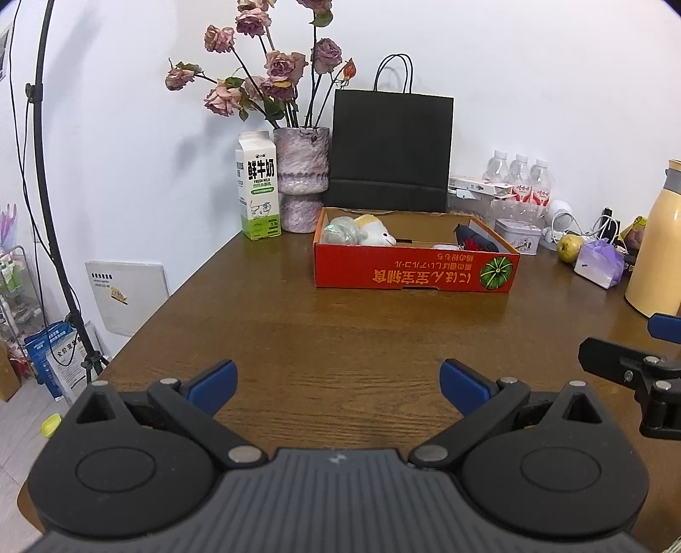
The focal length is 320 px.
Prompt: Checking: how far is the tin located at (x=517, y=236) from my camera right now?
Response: 63.7 cm.

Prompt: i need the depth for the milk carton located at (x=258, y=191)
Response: 63.9 cm.

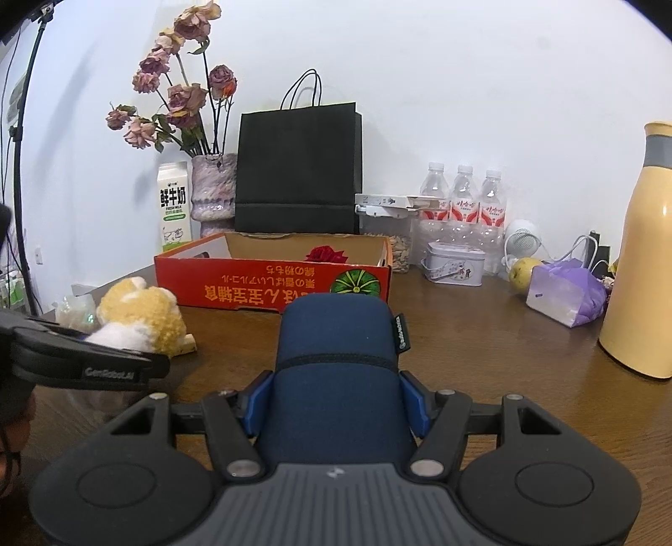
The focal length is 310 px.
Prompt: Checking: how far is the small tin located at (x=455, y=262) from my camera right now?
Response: 52.8 cm.

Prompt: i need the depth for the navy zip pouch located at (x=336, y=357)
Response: 13.2 cm.

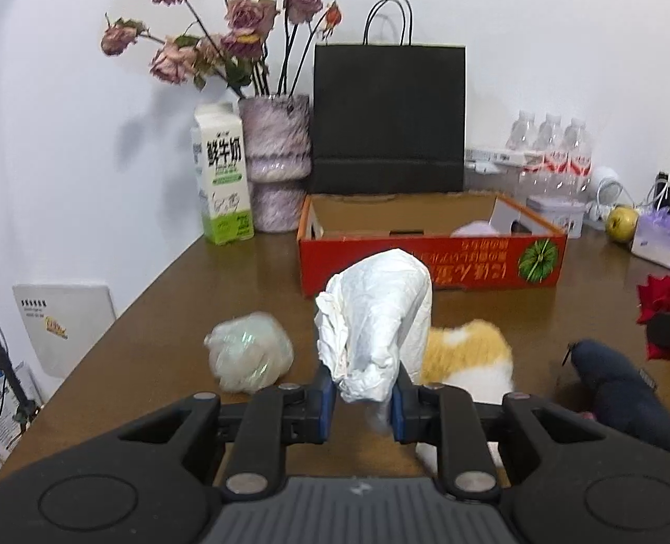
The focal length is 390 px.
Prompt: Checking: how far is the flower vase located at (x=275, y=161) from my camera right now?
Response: 62.8 cm.

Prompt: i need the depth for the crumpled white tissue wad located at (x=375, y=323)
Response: 12.4 cm.

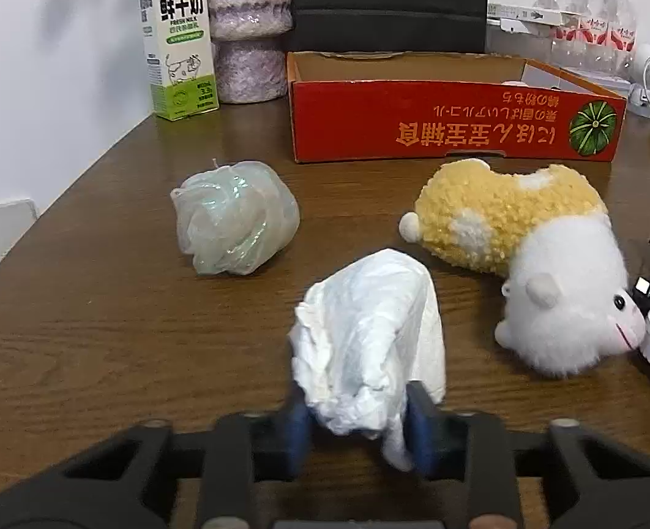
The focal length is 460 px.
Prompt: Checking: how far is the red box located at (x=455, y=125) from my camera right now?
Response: 37.2 cm.

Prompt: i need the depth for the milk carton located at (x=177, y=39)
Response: 50.7 cm.

